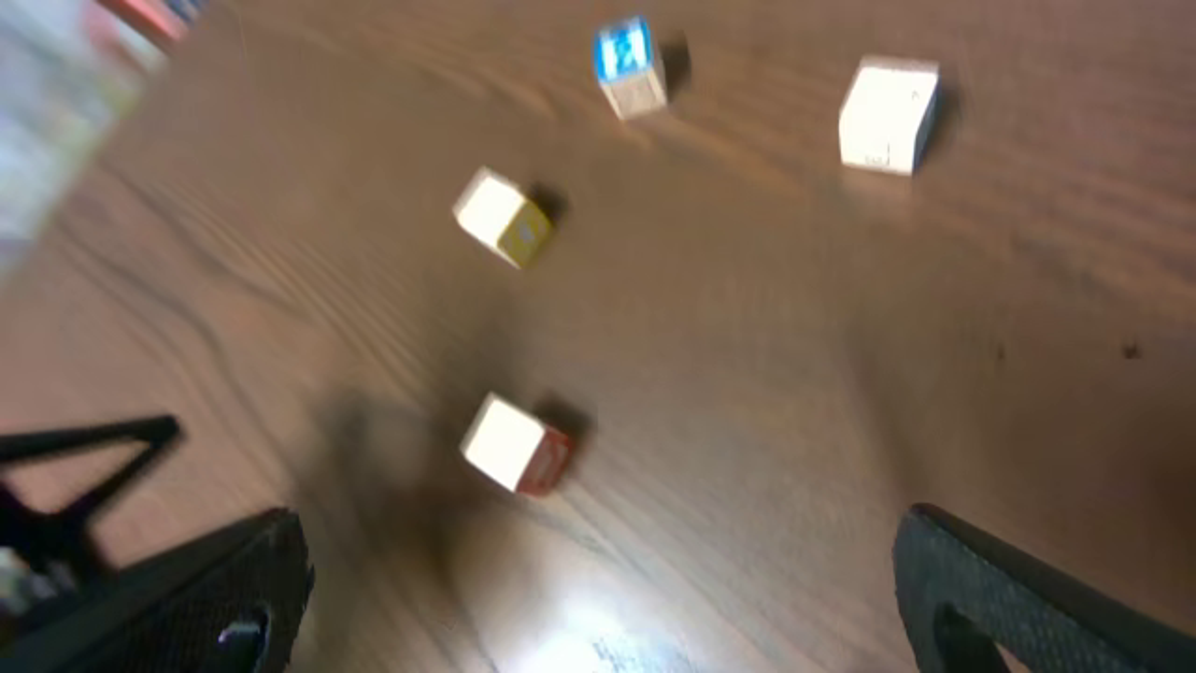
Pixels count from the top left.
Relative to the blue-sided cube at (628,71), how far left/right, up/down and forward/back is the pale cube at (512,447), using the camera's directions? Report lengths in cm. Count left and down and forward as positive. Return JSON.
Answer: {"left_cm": 5.2, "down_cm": 18.0, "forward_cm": -4.7}
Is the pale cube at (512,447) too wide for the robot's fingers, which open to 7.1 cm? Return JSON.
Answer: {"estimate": false}
